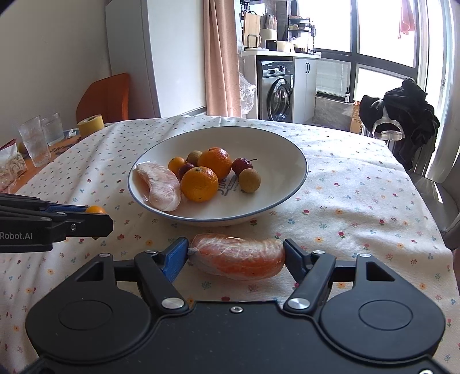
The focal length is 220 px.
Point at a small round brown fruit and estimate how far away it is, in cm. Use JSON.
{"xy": [249, 178], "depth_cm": 23.4}
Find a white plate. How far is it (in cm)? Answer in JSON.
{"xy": [280, 164], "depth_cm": 26.1}
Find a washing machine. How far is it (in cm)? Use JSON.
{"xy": [275, 76], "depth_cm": 160.2}
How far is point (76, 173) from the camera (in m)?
0.319
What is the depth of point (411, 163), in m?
0.806
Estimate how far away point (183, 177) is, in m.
0.227
